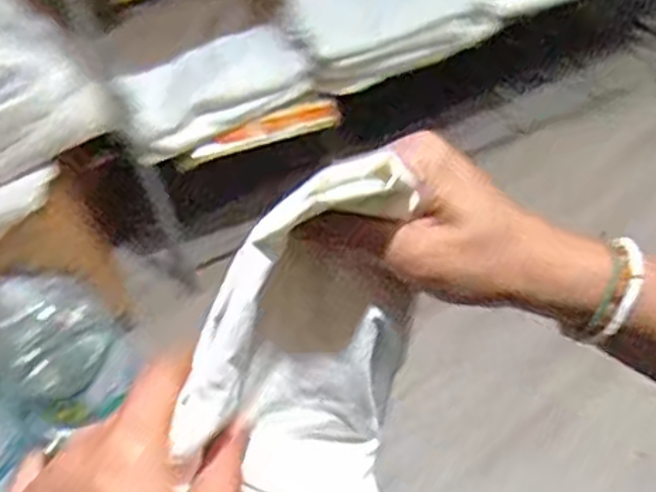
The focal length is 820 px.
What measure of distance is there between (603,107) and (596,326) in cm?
190.0

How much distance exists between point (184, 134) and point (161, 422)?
1085 millimetres

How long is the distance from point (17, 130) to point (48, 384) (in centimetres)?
47.7

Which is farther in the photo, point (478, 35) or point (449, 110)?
point (449, 110)

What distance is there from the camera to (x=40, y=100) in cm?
117.3

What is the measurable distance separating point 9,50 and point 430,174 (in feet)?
3.04

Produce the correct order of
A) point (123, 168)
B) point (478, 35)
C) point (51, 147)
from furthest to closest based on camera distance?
point (478, 35) → point (123, 168) → point (51, 147)

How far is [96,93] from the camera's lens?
4.058 ft

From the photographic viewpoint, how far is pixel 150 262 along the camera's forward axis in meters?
1.64

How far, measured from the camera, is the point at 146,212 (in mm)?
1495

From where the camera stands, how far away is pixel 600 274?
0.37 meters

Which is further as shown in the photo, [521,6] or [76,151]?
[521,6]

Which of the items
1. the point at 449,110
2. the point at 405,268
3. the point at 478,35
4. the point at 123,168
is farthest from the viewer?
the point at 449,110

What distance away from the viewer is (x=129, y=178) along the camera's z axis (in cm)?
141.9

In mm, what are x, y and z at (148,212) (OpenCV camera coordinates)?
(-325, -63, 1494)

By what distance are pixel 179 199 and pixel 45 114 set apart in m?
0.35

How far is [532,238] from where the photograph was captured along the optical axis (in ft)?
1.20

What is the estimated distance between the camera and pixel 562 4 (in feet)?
5.51

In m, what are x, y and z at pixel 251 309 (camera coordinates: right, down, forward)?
(-0.030, 0.025, 0.330)

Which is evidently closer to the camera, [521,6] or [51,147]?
[51,147]

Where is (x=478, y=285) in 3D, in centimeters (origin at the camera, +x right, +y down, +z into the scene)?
(6.6, 1.7, 35.7)

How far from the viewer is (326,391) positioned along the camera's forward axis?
39.2 centimetres

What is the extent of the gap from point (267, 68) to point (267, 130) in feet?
0.35
